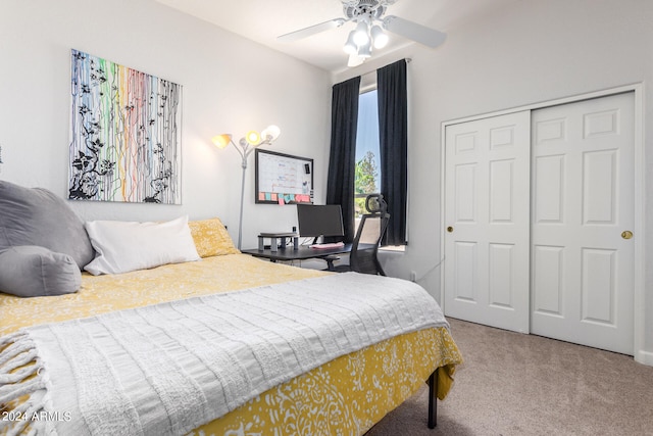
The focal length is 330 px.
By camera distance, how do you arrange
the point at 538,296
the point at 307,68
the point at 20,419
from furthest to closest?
1. the point at 307,68
2. the point at 538,296
3. the point at 20,419

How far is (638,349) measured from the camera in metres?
2.24

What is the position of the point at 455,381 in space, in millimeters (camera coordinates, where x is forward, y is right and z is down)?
(1975, 776, 981)

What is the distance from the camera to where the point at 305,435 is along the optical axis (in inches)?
33.2

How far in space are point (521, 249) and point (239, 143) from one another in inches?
110

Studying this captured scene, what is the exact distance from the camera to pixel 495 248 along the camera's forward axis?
2967 mm

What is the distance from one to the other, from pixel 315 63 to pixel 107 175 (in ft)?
8.67

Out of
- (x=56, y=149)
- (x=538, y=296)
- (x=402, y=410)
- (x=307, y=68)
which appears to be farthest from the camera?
(x=307, y=68)

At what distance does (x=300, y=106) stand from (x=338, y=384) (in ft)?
11.3

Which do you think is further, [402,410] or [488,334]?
[488,334]

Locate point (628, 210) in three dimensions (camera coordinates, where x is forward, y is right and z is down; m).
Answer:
(2.35, 2.16, -0.05)

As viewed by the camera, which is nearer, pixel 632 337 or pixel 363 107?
pixel 632 337

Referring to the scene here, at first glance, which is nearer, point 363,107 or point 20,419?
point 20,419

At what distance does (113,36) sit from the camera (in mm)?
2496

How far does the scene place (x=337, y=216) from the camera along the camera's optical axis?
371cm

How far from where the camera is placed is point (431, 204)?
336 cm

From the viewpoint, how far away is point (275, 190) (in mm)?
3623

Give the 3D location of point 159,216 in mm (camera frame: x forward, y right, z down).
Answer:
(2750, -1396, -9)

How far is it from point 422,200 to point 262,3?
2338 millimetres

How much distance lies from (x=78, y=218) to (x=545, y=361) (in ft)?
10.5

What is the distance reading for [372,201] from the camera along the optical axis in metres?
2.72

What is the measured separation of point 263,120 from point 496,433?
3.21m

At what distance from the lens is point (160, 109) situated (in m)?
2.73
